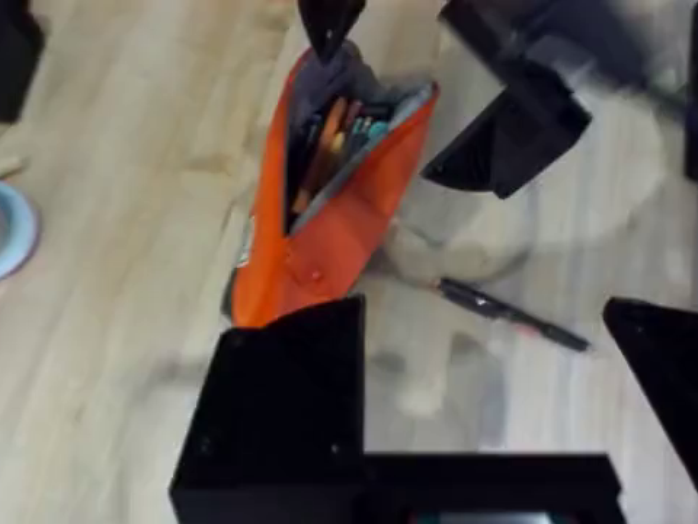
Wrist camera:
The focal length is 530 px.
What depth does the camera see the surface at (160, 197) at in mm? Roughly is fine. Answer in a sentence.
The camera sees the surface at (160, 197) at a depth of 429mm.

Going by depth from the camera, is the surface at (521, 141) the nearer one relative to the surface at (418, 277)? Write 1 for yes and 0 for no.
1

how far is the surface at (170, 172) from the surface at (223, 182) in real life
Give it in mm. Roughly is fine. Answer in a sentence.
A straight line from the surface at (223, 182) to the surface at (170, 172) would be 43mm long.

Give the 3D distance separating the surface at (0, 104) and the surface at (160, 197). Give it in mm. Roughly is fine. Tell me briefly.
Straight-line distance, the surface at (0, 104) to the surface at (160, 197): 136mm.

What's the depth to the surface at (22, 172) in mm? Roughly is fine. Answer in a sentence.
The distance between the lens and the surface at (22, 172) is 426mm.

